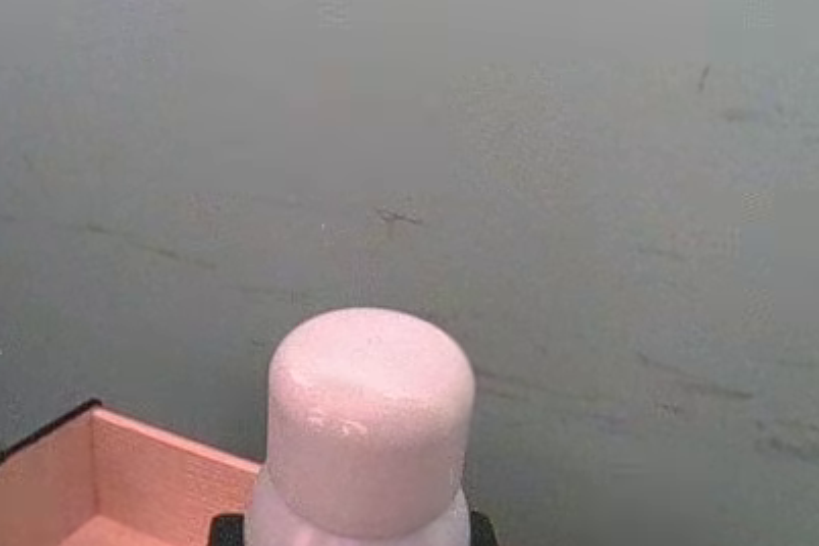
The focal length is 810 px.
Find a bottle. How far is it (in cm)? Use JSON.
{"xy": [355, 514], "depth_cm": 12.5}
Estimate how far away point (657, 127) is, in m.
0.269
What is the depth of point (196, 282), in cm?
40.4
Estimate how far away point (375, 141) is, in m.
0.326
